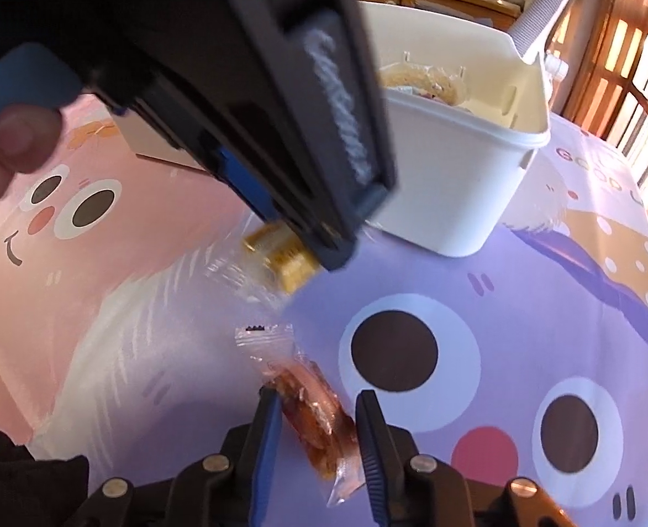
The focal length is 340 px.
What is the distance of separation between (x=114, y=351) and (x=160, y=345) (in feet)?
0.096

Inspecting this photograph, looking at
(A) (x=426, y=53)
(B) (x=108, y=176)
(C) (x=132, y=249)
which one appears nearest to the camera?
(C) (x=132, y=249)

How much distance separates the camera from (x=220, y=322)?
6.15 inches

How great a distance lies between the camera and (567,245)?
0.184 metres

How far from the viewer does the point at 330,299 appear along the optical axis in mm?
162

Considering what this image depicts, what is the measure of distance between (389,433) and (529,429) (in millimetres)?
83

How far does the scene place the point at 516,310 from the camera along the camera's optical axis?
0.156m

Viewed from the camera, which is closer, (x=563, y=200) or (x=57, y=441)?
(x=57, y=441)

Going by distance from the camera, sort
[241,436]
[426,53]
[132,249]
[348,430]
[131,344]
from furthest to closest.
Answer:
[426,53], [132,249], [131,344], [348,430], [241,436]

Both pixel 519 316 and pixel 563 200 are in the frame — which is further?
pixel 563 200

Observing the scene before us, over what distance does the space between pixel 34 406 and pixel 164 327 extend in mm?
100

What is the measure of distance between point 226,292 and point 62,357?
0.355ft

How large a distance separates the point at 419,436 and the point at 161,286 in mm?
150

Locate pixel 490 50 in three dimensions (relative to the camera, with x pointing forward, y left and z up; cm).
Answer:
(24.8, -15.7, 21.1)

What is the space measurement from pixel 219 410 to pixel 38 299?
16.2 centimetres

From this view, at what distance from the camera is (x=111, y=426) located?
0.405 feet

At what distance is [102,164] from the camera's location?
0.260 m

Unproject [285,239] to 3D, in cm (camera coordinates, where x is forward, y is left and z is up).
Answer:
(12.3, 1.4, 0.9)

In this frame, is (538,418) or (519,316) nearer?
(538,418)

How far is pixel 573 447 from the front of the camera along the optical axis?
0.360 ft

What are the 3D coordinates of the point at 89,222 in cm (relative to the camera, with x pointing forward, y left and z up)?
(21.1, 17.6, 3.8)

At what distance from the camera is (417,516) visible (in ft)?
0.195

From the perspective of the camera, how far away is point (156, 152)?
0.236 meters
